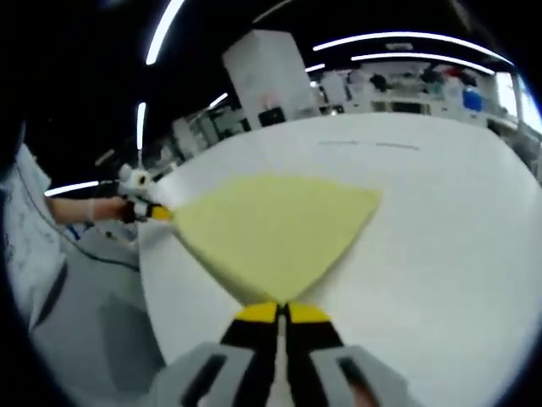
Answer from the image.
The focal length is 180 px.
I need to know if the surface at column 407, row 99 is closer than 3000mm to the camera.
yes
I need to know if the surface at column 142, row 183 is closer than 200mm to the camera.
no
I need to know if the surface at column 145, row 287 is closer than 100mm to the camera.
no
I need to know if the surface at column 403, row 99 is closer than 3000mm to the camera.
yes
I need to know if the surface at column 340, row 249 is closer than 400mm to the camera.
yes
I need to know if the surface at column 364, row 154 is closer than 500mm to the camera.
yes
